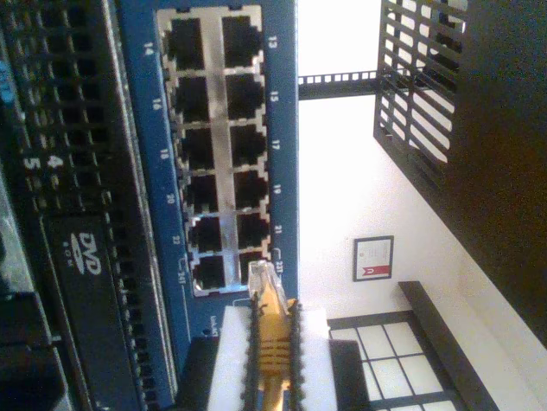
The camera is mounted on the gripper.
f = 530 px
What is the depth value of the DVD drive seen at (85, 258)? Answer in a sentence.
The distance between the lens and the DVD drive seen at (85, 258) is 5.7 in.

is point (500, 43) closer than 20 in to the camera
yes

Estimate the distance that separates point (287, 286) and the DVD drive seen at (85, 258). Answer in a sentence.
The straight-line distance between point (287, 286) and the DVD drive seen at (85, 258) is 2.5 in.

